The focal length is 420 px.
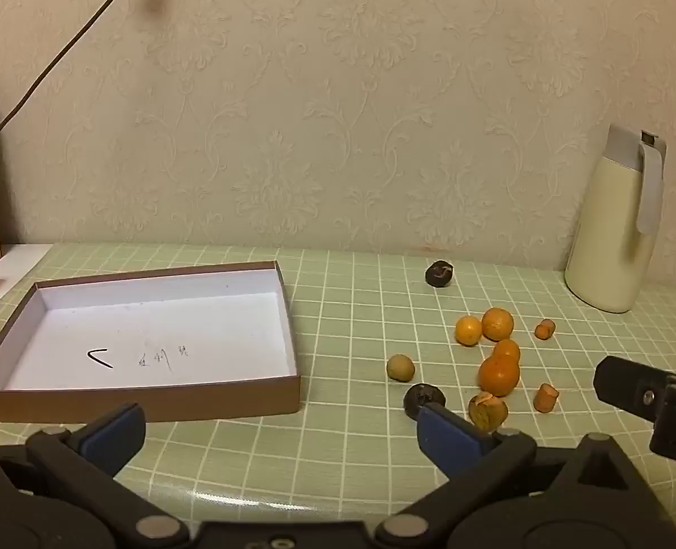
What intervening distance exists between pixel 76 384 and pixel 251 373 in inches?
7.32

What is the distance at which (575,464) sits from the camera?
0.075 metres

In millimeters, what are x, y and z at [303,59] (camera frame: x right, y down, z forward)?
(-40, -304, 536)

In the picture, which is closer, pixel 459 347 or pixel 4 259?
pixel 459 347

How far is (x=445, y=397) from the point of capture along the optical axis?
39.0 cm

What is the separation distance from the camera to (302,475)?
0.301 meters

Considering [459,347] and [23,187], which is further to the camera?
[23,187]

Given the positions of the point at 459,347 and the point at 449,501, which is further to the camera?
the point at 459,347

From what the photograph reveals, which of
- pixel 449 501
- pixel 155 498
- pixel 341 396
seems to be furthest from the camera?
pixel 341 396

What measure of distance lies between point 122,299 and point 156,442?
24.0 cm

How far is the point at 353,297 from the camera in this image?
541 millimetres

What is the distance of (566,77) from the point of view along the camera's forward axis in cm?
52.2

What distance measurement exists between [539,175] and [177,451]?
620 millimetres

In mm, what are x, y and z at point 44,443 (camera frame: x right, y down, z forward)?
(-67, 38, 73)

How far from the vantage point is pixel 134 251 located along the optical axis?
0.612 m

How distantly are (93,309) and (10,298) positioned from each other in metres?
0.171

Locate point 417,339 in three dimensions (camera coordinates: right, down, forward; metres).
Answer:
(0.092, 0.073, 0.469)

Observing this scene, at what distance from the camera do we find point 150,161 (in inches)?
23.72

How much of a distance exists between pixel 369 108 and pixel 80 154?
474 mm

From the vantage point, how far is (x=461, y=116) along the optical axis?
0.566 meters

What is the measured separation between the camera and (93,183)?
61.7cm

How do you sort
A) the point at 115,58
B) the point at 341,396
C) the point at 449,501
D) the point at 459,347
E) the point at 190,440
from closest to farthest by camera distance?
the point at 449,501 < the point at 190,440 < the point at 341,396 < the point at 459,347 < the point at 115,58

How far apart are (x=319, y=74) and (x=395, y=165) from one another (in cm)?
17.3
